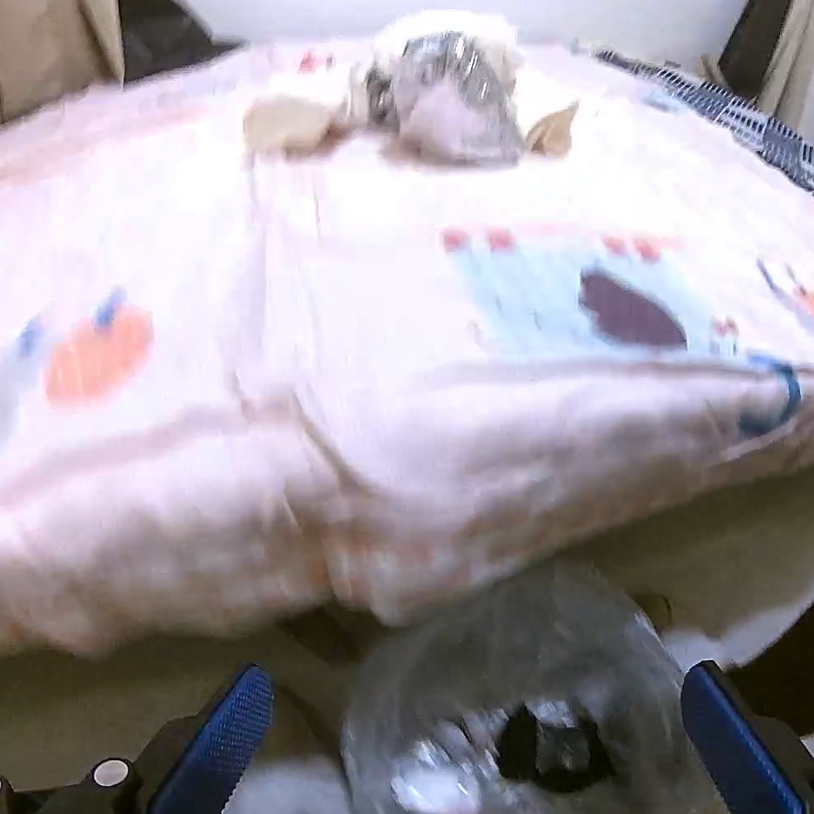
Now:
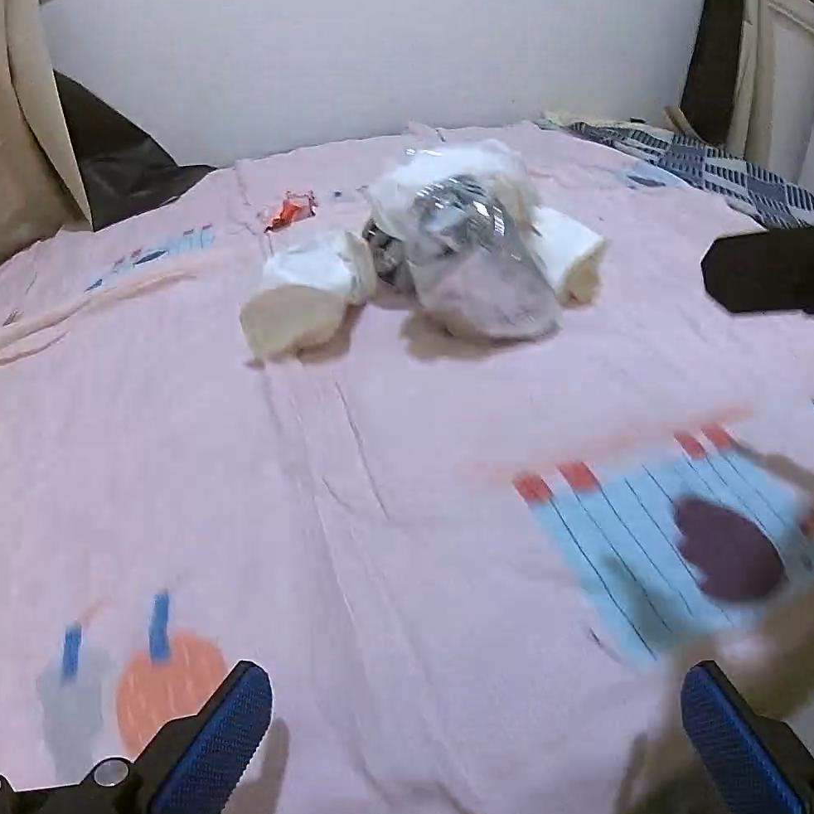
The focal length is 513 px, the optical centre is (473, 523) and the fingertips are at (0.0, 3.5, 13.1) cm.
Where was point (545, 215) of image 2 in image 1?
[528, 80]
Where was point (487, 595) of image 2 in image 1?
[391, 296]
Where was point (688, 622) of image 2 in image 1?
[572, 344]
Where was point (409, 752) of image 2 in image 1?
[278, 370]
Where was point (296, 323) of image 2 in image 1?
[287, 124]
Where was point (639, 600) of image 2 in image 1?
[528, 321]
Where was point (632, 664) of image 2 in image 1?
[509, 356]
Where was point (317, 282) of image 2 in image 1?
[311, 97]
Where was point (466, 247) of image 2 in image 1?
[441, 77]
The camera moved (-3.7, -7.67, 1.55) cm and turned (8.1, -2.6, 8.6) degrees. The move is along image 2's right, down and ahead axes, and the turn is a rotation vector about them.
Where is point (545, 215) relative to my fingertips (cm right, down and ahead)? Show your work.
In image 1: (528, 80)
Lens distortion: too large to triangulate
Estimated depth ≈ 26.7 cm
Right of the camera ≈ 4.3 cm
Down from the camera ≈ -18.6 cm
Offset = (right, down, depth) - fingertips = (4.3, -18.6, 26.7) - (0.0, 3.5, 13.1) = (4.3, -22.1, 13.6) cm
Between the fingers? no
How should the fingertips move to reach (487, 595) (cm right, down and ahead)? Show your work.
In image 1: (391, 296)
Lens distortion: too large to triangulate
Estimated depth ≈ 16.4 cm
Right of the camera = (x - centre x) * depth / focal length = (487 - 473) * 16.4 / 513 = 0.4 cm
Down from the camera = (y - centre y) * depth / focal length = (595 - 523) * 16.4 / 513 = 2.3 cm
Offset = (right, down, depth) - fingertips = (0.4, 2.3, 16.4) - (0.0, 3.5, 13.1) = (0.4, -1.2, 3.3) cm
Between the fingers? no
